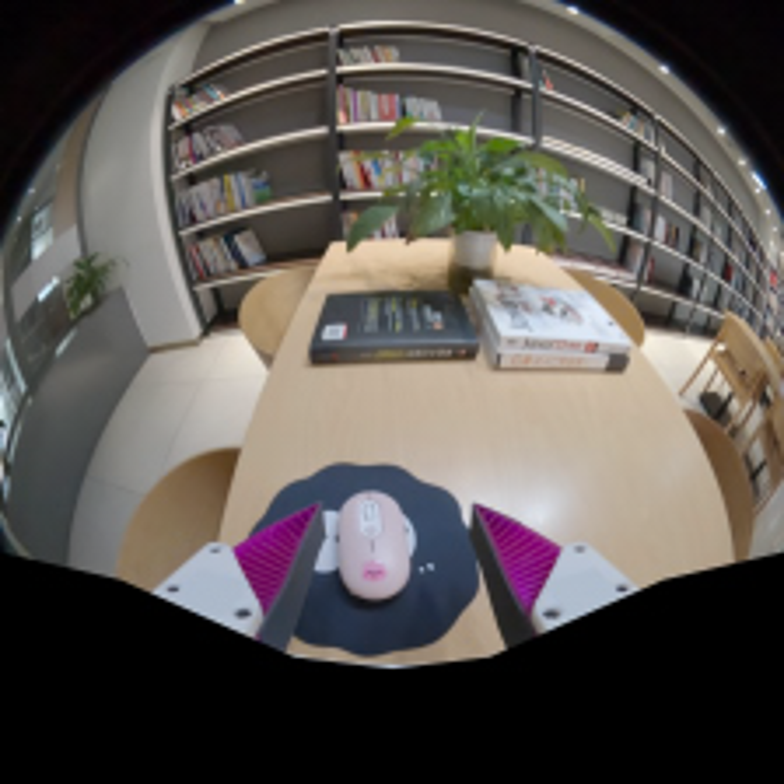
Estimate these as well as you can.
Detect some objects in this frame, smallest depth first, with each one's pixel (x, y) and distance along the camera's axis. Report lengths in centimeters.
pink computer mouse: [372, 544], 22.7 cm
black mouse pad: [446, 568], 23.7 cm
wooden chair: [183, 512], 33.5 cm
green potted plant: [495, 187], 39.1 cm
white book: [523, 316], 44.4 cm
black book: [390, 327], 46.0 cm
wooden chair: [607, 295], 73.9 cm
wooden chair: [267, 309], 74.5 cm
white book: [246, 243], 167.0 cm

